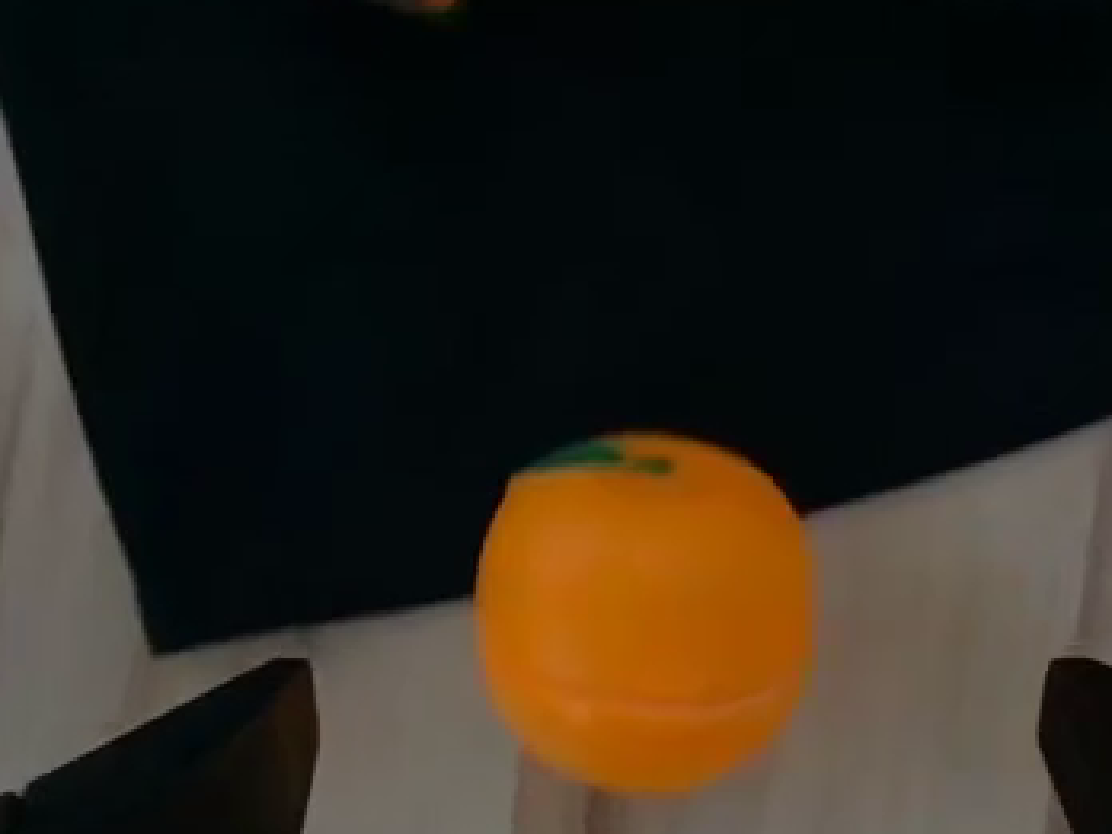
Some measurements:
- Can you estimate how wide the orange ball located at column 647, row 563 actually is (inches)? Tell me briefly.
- Somewhere near 1.9 inches.
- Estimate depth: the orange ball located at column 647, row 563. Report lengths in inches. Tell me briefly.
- Maybe 5.6 inches.
